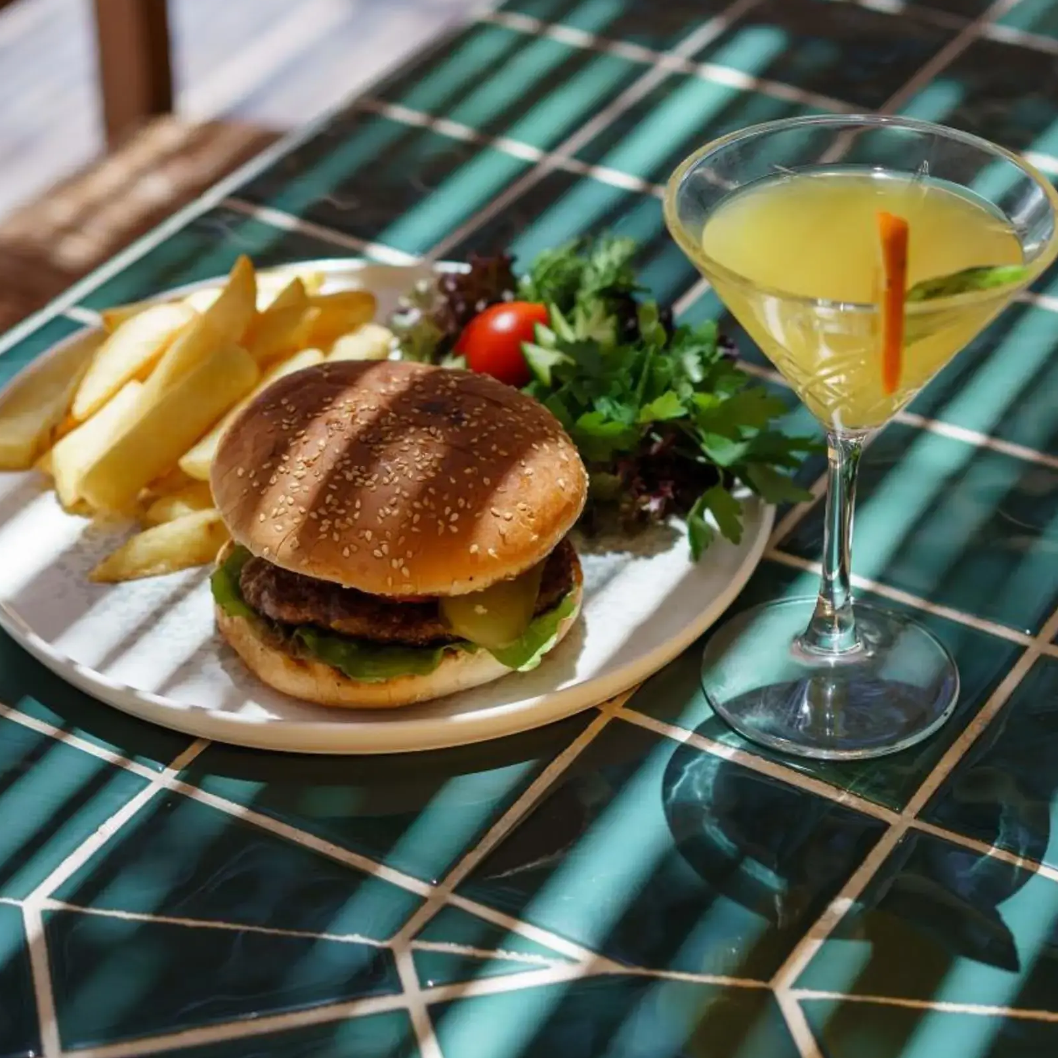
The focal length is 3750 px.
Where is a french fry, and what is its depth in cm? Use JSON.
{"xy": [165, 429], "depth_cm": 121.0}
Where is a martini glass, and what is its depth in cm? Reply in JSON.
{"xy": [850, 382], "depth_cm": 108.3}
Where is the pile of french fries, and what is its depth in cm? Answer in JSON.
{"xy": [167, 405], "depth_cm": 121.3}
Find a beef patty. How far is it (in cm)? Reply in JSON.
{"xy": [376, 610], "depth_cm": 111.6}
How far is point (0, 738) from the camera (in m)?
1.133
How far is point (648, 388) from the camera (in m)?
1.203
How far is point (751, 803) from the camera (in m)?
1.103
